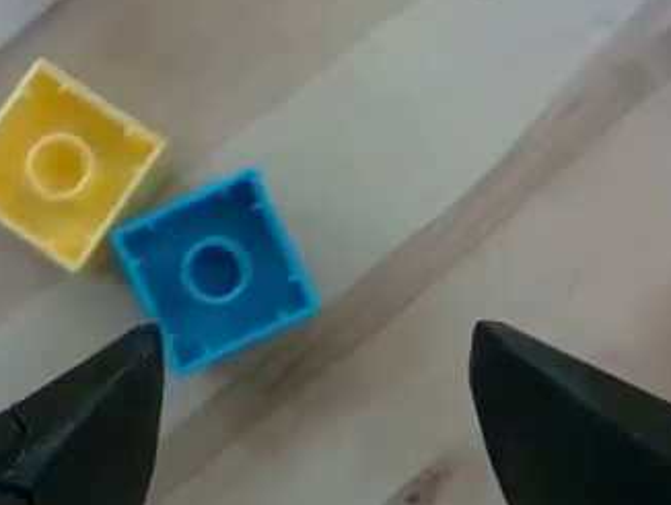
Vertical direction from the gripper axis to the yellow brick at <54, 163> in wrist view:
Up.
pre-approach TCP alignment for the blue brick at <210, 271>:
Left 20 millimeters / up 2 millimeters.
the yellow brick at <54, 163> lateral offset from jaws:
Left 52 millimeters.
tool tip to the yellow brick at <54, 163> along axis:
35 millimeters.
the blue brick at <210, 271> depth:
134 millimeters.
